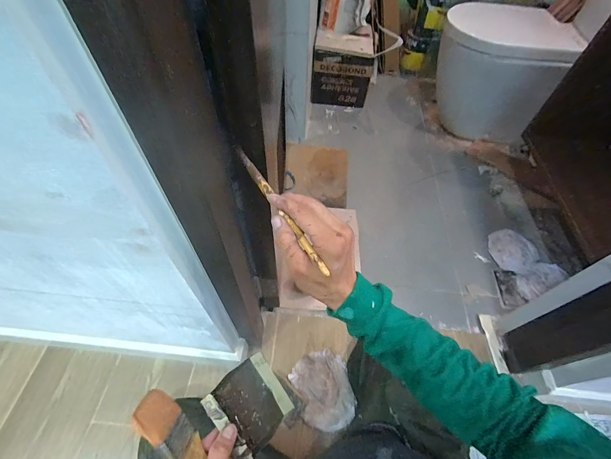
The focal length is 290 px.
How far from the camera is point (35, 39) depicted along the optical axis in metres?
0.164

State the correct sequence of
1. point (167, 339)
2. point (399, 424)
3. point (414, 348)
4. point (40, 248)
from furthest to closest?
1. point (167, 339)
2. point (399, 424)
3. point (40, 248)
4. point (414, 348)

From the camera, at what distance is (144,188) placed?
27.8cm

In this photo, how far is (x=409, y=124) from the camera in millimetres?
1394

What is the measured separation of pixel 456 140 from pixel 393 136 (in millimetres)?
281

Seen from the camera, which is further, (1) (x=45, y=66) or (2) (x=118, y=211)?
(2) (x=118, y=211)

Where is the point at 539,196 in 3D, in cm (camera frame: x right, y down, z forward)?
(93.8, -13.2, 117.8)

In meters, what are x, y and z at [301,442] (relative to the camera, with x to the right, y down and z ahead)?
(-0.009, 0.501, 0.690)

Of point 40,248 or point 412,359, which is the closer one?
point 412,359

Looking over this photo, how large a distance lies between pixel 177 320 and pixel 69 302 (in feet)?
0.591

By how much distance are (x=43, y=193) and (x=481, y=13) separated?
1632 millimetres

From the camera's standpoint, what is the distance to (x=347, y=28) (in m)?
1.333

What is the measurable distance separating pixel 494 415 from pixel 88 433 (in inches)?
33.89

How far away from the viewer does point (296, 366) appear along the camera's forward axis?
0.777 meters

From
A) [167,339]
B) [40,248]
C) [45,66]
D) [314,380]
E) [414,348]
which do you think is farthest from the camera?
[314,380]

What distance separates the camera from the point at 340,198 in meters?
1.136

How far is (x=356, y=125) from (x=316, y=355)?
3.623 feet

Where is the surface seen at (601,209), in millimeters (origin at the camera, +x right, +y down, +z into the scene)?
(963, -65, 955)

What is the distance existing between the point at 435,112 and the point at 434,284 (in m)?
0.863

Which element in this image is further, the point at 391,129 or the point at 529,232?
the point at 391,129

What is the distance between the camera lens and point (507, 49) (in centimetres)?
104.6

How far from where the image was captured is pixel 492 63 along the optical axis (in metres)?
1.100

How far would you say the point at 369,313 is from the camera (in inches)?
12.68
